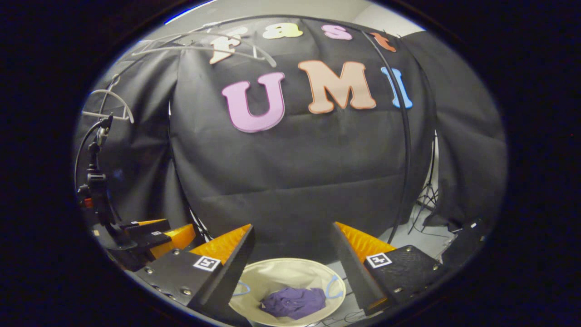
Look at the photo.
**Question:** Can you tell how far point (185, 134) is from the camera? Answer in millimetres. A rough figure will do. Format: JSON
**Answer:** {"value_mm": 555}

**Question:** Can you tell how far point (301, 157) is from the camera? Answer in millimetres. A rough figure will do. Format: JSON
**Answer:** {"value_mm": 627}

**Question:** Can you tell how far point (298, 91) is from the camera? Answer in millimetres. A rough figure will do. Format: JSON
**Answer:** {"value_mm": 557}

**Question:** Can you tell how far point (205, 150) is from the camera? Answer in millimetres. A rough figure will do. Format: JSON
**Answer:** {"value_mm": 576}

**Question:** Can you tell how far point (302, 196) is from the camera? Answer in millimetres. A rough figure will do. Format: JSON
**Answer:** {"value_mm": 667}

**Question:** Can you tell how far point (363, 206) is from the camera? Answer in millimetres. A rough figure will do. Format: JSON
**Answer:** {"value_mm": 686}

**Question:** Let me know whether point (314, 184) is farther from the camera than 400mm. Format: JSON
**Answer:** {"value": true}

